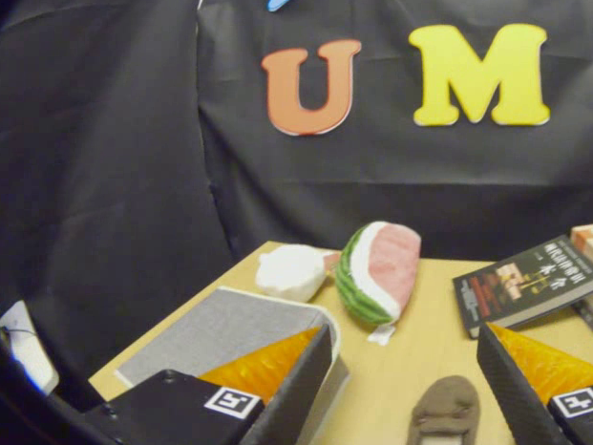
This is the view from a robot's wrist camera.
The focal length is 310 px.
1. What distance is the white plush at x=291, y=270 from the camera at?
roughly 61 cm
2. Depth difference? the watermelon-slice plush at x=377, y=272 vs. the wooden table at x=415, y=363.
roughly 10 cm
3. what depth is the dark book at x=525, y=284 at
roughly 40 cm
